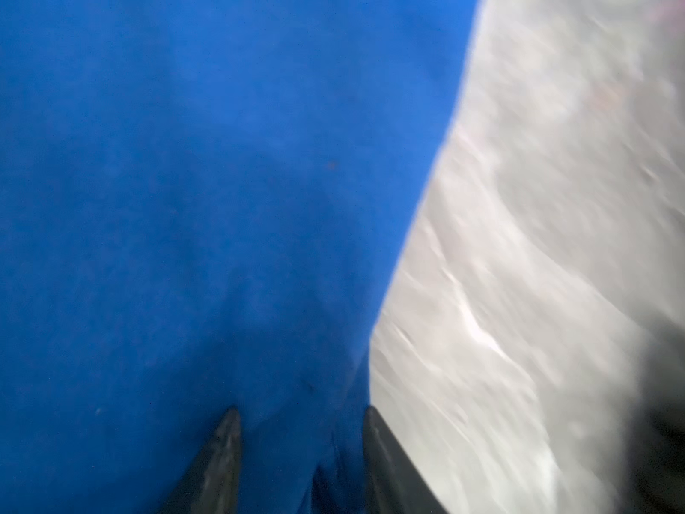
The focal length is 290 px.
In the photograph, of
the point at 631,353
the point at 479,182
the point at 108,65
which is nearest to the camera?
the point at 108,65

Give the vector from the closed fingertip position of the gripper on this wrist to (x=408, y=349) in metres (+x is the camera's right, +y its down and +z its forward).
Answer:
(0.038, -0.017, 0.027)

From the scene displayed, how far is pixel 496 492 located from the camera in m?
0.127

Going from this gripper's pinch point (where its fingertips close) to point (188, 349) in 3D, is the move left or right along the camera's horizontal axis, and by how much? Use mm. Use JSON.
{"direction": "left", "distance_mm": 37}

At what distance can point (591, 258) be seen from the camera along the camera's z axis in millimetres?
163

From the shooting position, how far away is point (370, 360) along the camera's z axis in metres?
0.113

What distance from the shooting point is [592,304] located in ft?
0.522

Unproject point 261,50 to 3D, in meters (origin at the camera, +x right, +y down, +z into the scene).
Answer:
(-0.028, -0.067, 0.097)

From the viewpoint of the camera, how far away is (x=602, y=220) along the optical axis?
16.9cm

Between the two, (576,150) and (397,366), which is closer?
(397,366)

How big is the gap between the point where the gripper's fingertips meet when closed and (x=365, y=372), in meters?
0.028

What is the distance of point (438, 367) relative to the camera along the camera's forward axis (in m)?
0.124

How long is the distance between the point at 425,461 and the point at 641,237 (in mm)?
167

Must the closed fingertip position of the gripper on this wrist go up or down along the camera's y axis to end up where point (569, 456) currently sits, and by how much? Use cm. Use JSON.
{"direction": "down", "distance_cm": 3.2}

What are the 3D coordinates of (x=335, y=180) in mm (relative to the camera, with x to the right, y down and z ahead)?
(-3, -27, 109)

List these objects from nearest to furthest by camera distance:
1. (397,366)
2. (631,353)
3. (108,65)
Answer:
(108,65), (397,366), (631,353)

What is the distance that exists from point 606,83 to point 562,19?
0.042 meters

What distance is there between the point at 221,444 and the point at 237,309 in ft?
0.122

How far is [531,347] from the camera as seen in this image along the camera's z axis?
0.142 metres

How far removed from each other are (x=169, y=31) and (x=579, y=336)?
20.9 cm

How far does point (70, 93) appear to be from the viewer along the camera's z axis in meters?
0.077

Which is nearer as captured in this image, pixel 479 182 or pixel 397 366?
pixel 397 366

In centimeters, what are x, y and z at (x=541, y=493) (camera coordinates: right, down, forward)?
(8.4, 9.5, 13.4)

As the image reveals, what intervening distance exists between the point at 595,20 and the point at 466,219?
0.155 metres

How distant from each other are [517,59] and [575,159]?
57mm

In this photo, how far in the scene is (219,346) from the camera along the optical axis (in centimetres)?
9.1
